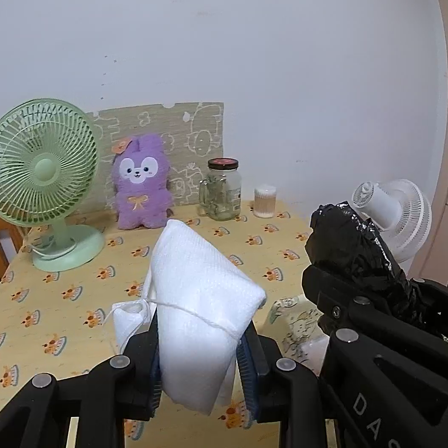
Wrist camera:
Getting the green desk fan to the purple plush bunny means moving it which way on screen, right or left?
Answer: right
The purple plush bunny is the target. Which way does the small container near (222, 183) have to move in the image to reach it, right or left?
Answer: left
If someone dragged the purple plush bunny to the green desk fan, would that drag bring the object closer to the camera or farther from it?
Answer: closer
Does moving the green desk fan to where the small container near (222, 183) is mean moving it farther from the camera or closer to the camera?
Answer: farther
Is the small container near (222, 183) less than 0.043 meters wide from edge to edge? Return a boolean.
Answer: False
